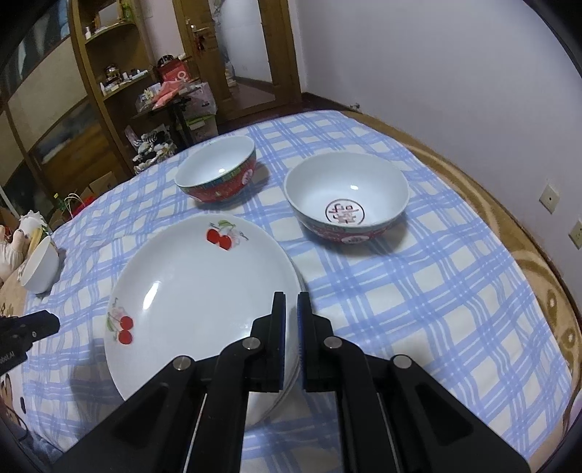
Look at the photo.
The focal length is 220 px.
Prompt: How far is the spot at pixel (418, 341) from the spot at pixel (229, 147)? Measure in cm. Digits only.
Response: 31.3

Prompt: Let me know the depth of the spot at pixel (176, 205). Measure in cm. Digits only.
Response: 29.7

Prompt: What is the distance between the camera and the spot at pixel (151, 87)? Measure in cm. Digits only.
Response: 86.8

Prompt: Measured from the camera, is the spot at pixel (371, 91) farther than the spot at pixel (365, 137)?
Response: yes

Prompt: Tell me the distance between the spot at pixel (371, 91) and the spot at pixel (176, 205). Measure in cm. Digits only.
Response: 136.8

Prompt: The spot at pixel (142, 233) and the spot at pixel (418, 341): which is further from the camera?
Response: spot at pixel (142, 233)

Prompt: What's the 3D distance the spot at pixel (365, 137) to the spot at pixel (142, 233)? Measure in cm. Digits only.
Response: 37.9

